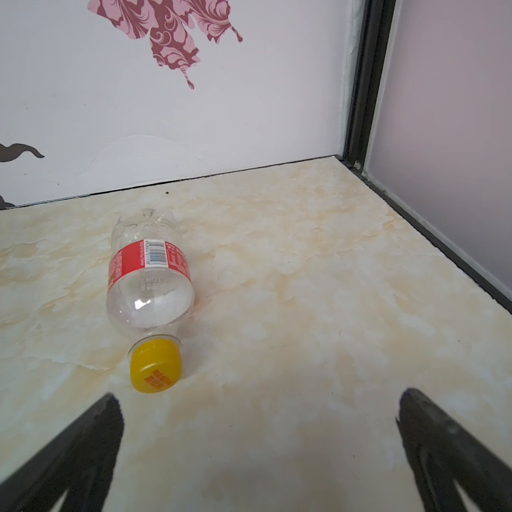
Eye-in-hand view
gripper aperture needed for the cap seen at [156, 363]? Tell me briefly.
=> The real width of the cap seen at [156, 363] is roughly 0.029 m.
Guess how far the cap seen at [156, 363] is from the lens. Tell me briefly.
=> Measured from the camera, the cap seen at [156, 363] is 0.168 m away.
